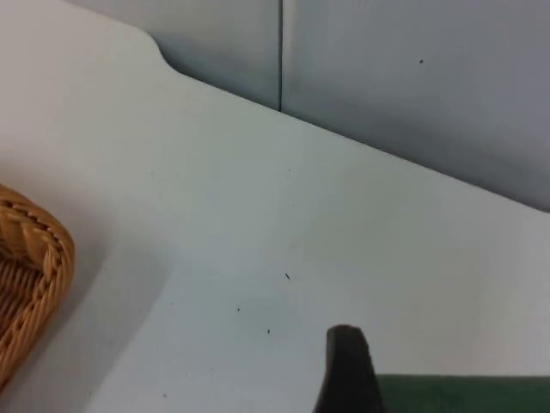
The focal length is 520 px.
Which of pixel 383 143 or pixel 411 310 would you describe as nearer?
pixel 411 310

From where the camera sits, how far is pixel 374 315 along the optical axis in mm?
383

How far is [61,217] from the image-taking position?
0.416 metres

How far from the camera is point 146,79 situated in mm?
468

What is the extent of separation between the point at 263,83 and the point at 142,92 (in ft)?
0.356

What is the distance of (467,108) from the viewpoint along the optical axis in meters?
0.401

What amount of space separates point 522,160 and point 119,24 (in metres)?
0.377

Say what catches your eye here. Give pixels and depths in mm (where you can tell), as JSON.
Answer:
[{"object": "grey partition wall", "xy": [412, 78], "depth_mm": 397}, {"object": "green cube", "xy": [467, 394]}]

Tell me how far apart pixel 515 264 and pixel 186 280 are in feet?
0.812

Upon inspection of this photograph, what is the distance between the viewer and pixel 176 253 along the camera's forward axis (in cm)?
40.3

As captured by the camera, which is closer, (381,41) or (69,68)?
(381,41)

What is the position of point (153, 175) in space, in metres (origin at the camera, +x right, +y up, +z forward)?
(-0.099, 0.038, 0.430)

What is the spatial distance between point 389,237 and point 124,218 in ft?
0.686

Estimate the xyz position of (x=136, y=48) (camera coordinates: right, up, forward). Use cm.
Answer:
(-12.6, 15.8, 48.2)

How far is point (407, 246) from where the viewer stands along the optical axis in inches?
15.93

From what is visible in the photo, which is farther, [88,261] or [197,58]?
[197,58]

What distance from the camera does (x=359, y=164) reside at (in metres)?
0.433

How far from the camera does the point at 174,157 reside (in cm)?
43.7
